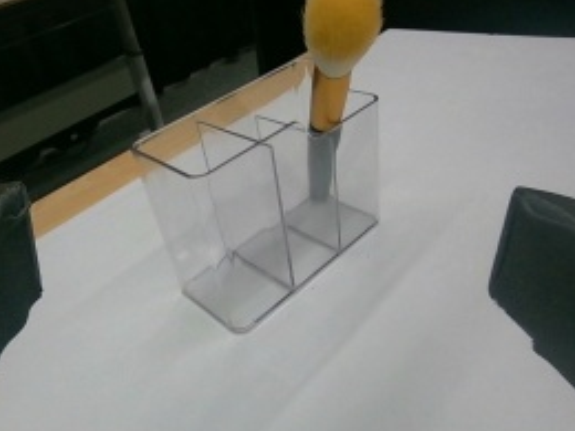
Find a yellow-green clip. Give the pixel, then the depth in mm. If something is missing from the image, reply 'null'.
null
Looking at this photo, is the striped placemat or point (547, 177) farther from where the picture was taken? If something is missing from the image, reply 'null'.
null
